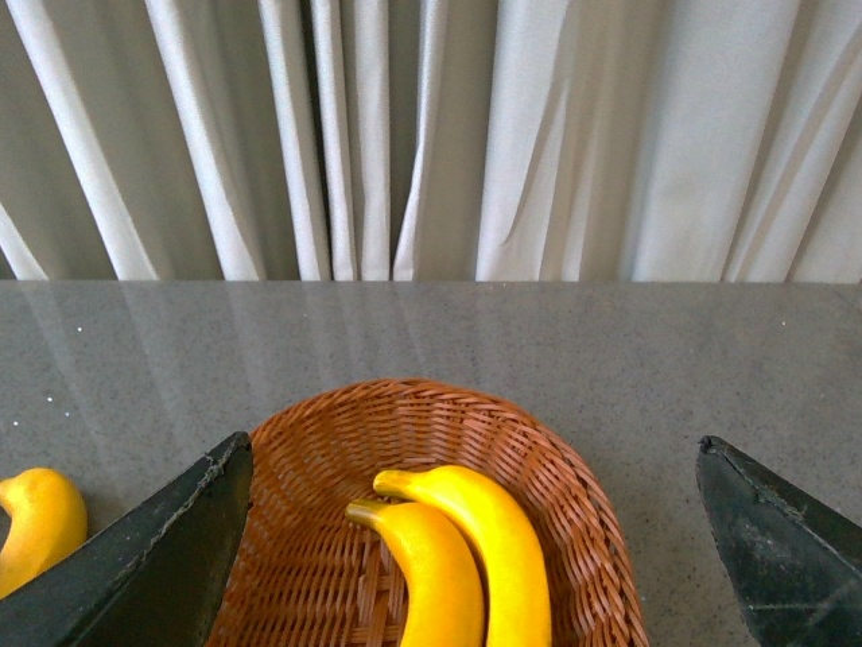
### Should the gripper move up or down in the image if it needs to get closer to the wicker basket at (315, 580)?
down

### To keep away from the wicker basket at (315, 580), should the gripper head left or head right?
right

### To move away from the banana at (428, 549), should the gripper go up or down in the image?
up

